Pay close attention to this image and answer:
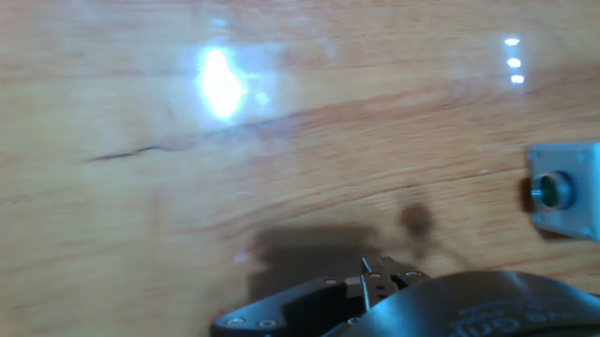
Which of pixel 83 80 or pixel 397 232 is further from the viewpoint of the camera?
pixel 397 232

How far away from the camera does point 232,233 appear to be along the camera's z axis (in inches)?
12.87

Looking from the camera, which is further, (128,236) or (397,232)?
(397,232)

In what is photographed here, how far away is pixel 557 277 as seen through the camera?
14.63 inches

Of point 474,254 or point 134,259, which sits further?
point 474,254

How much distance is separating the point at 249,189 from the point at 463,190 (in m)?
0.177

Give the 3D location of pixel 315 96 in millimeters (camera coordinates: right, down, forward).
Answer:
(7, -57, 331)

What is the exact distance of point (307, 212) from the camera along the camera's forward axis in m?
0.335

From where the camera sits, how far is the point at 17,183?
30.0 cm

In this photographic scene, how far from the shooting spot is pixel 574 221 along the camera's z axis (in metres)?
0.314

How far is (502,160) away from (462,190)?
4.3 cm

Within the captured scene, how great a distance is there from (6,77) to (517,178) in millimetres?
400

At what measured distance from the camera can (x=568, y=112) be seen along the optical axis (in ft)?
1.204

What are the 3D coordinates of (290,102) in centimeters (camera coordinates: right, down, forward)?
(-1.2, -5.3, 32.9)

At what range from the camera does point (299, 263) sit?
336 mm

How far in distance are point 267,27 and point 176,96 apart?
86mm

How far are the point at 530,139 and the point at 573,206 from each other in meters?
0.072

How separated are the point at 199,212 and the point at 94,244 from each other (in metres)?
0.078

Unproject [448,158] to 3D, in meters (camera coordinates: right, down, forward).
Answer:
(0.118, -0.010, 0.352)

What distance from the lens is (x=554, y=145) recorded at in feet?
1.104

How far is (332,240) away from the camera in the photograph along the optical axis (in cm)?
34.0
